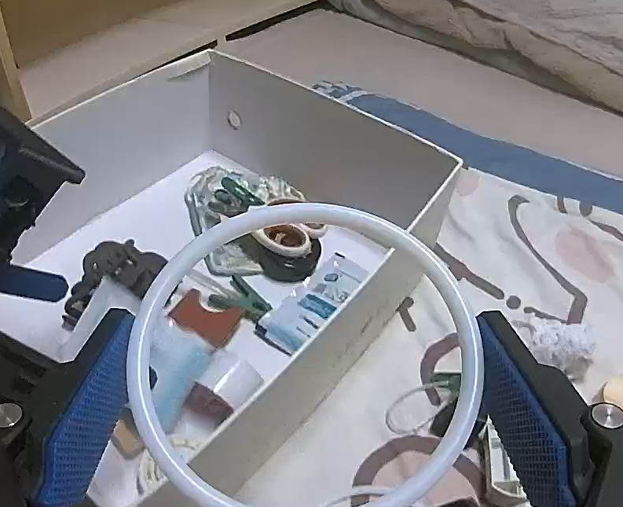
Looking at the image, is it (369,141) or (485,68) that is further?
(485,68)

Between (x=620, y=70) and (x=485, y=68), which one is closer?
(x=620, y=70)

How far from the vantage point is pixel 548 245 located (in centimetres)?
40.3

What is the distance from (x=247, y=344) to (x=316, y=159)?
0.170m

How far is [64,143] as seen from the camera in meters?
0.344

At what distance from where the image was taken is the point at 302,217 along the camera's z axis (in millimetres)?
132

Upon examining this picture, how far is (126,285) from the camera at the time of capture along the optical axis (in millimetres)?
311

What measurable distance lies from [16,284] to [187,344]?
109mm

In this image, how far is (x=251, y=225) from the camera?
13.0cm

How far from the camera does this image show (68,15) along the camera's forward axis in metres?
0.711

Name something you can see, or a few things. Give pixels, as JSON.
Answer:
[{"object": "white ring", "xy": [177, 291]}]

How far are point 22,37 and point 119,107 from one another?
0.504m

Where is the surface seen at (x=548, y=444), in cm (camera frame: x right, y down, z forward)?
(3.9, 3.3, 7.0)

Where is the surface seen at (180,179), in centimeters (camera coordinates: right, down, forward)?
(-12.9, -7.1, 46.2)

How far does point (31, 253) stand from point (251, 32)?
58.3 centimetres

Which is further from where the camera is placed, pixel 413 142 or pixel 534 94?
pixel 534 94

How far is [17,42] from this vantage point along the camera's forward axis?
0.658m

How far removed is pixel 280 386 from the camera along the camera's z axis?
21.3 centimetres
